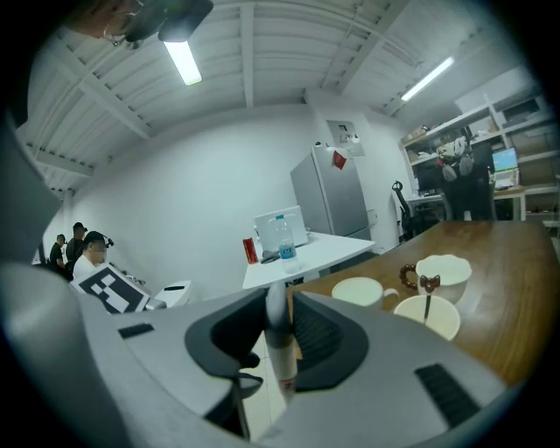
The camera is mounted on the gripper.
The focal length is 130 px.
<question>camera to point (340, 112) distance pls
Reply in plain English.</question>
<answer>Measured from the camera, point (340, 112) is 1632 mm away.</answer>
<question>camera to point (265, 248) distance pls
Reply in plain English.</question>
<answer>Measured from the camera, point (265, 248) is 797 mm away.</answer>
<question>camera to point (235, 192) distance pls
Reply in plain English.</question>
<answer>Measured from the camera, point (235, 192) is 1578 mm away.</answer>
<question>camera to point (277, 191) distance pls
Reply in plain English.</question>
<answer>Measured from the camera, point (277, 191) is 1640 mm away.</answer>
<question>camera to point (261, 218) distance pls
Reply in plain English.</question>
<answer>Measured from the camera, point (261, 218) is 793 mm away.</answer>
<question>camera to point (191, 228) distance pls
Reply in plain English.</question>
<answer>Measured from the camera, point (191, 228) is 1505 mm away.</answer>
